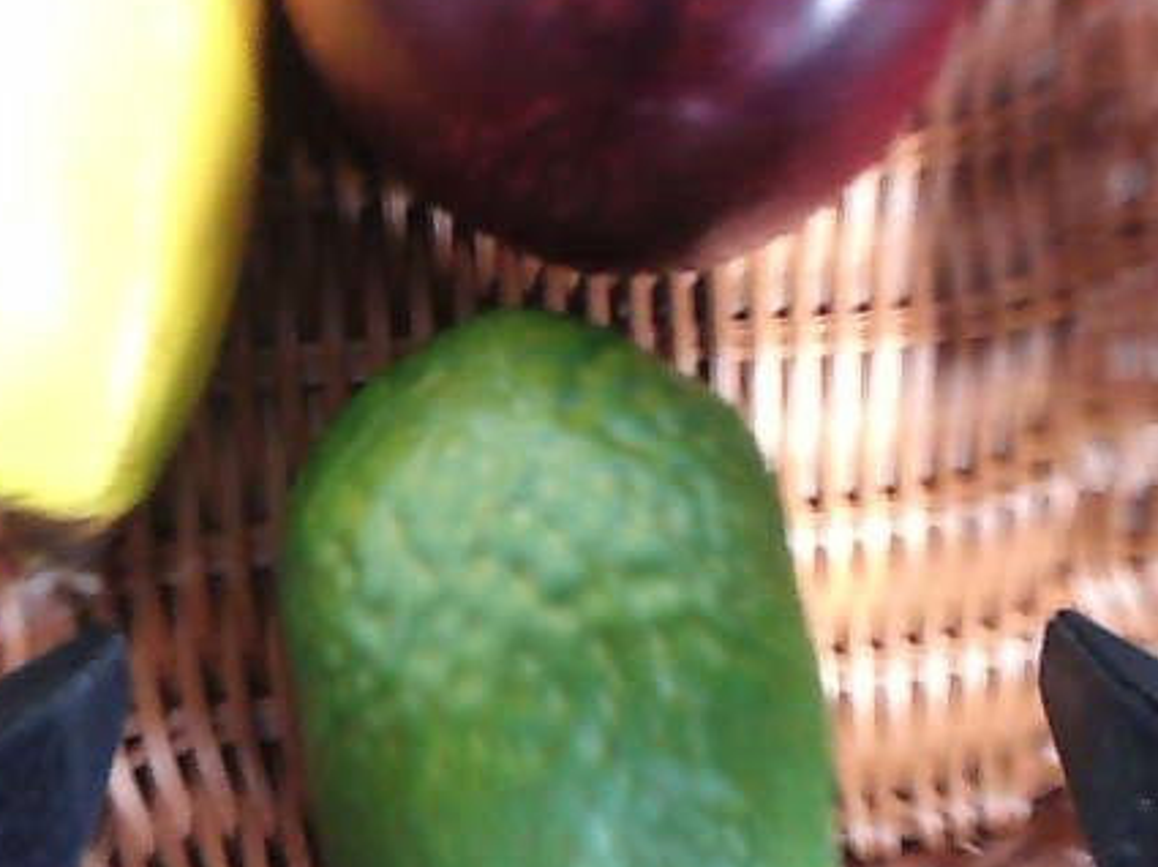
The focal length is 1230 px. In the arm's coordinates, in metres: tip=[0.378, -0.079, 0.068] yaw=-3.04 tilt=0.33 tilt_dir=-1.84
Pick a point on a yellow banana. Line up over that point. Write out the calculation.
Yellow banana: pixel (25, 83)
Where the gripper would land: (600, 652)
Gap right in the image ≈ -0.052 m
Gap up in the image ≈ 0.056 m
Image right, in the arm's axes = (cos(yaw), sin(yaw)) = (cos(-3.04), sin(-3.04)) = (-0.995, -0.101)
Image up, in the arm's axes = (-sin(yaw), cos(yaw)) = (0.101, -0.995)
Move = gap right × image right + gap up × image up = -0.052 × (-0.995, -0.101) + 0.056 × (0.101, -0.995) = (0.057, -0.050) m
New position = tip + move = (0.378, -0.079) + (0.057, -0.050) = (0.435, -0.129) m
Distance to move = √(0.057² + (-0.050)²) = 0.076 m
Lined up to begin with (within 0.02 m)? 0.076 ≥ 0.02, so no
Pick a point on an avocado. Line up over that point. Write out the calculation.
Avocado: pixel (554, 658)
Where the gripper would land: (600, 652)
Gap right in the image ≈ -0.006 m
Gap up in the image ≈ 0.006 m
Image right, in the arm's axes = (cos(yaw), sin(yaw)) = (cos(-3.04), sin(-3.04)) = (-0.995, -0.101)
Image up, in the arm's axes = (-sin(yaw), cos(yaw)) = (0.101, -0.995)
Move = gap right × image right + gap up × image up = -0.006 × (-0.995, -0.101) + 0.006 × (0.101, -0.995) = (0.007, -0.005) m
New position = tip + move = (0.378, -0.079) + (0.007, -0.005) = (0.385, -0.084) m
Distance to move = √(0.007² + (-0.005)²) = 0.009 m
Lined up to begin with (within 0.02 m)? 0.009 < 0.02, so yes
